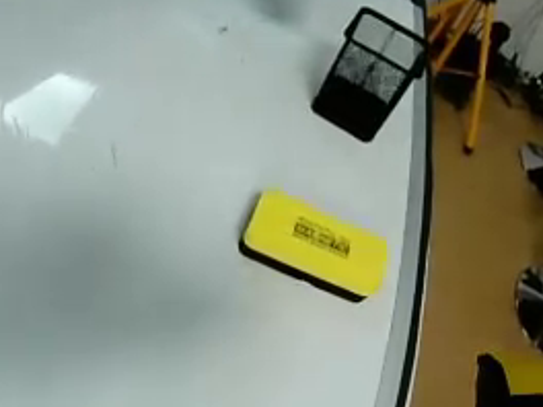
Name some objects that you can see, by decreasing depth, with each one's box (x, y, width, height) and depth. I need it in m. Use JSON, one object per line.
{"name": "black mesh pen holder", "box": [313, 8, 113, 134], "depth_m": 0.354}
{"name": "yellow whiteboard eraser", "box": [241, 191, 148, 111], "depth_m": 0.310}

